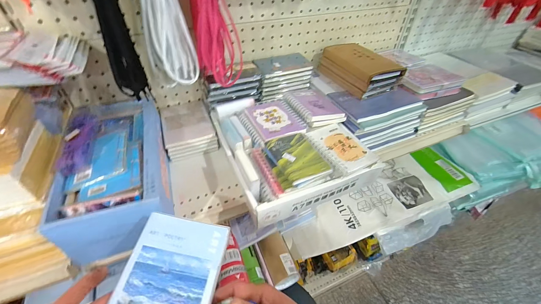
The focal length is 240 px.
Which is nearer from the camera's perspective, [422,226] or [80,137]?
[80,137]

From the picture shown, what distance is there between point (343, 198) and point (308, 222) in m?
0.122

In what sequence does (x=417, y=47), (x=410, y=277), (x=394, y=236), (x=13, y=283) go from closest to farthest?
(x=13, y=283) → (x=394, y=236) → (x=417, y=47) → (x=410, y=277)

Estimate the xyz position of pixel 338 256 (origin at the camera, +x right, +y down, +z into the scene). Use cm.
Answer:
(23.5, 35.8, 82.6)

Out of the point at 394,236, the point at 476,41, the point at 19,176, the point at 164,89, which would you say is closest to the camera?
the point at 19,176

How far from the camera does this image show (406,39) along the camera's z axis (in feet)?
2.494

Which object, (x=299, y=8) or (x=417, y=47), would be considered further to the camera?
(x=417, y=47)

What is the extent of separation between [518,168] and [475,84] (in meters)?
0.333

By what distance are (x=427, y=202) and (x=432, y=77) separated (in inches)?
13.19

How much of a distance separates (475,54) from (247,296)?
111.6 cm

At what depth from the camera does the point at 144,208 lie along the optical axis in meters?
0.327

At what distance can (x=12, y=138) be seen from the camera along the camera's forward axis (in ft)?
0.935

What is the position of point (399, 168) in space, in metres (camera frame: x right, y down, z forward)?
(0.393, 0.051, 0.733)

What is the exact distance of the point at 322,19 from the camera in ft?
1.968

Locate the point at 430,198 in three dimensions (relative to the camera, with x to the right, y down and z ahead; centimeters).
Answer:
(45.1, 13.2, 67.6)

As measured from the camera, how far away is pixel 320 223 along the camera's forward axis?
0.623 metres

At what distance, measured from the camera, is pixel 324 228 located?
61.2 cm

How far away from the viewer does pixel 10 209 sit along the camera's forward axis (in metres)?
0.313

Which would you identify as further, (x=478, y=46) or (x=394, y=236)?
(x=478, y=46)

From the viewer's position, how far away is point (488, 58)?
0.866m

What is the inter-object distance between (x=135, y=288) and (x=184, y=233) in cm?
7.1

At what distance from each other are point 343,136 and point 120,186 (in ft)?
1.262

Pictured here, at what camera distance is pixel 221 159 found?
20.45 inches
